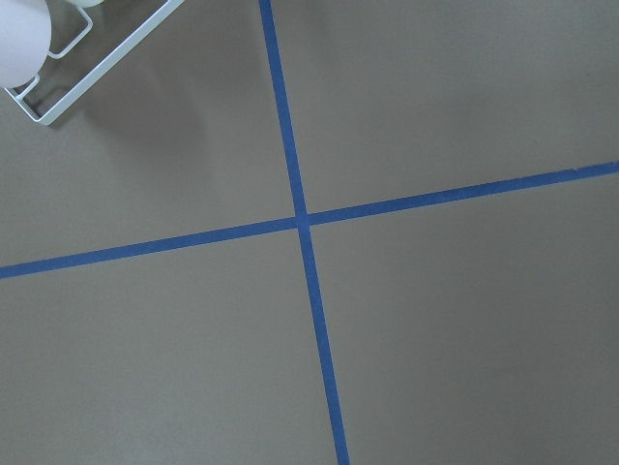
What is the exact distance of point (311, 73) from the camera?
374mm

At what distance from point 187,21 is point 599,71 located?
1.127ft

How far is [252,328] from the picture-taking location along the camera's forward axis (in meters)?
0.380

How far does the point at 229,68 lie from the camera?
37.6 centimetres

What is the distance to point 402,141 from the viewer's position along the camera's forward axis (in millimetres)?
373

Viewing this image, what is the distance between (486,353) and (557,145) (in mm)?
181

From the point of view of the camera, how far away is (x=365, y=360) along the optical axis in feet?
1.241

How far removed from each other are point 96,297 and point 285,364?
0.561 ft

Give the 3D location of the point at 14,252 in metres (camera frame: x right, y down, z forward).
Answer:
(-0.253, 0.015, 0.384)

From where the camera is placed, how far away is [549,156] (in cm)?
37.1

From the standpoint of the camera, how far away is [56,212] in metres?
0.382

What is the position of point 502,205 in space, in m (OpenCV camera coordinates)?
(0.159, -0.024, 0.372)

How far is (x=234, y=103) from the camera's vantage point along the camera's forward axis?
0.376 meters

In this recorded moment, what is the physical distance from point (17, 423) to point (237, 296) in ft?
0.727

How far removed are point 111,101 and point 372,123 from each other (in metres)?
0.220

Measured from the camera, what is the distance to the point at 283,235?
0.378m

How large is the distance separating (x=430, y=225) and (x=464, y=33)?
0.526ft

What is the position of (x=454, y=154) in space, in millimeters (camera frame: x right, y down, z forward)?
(119, -67, 373)
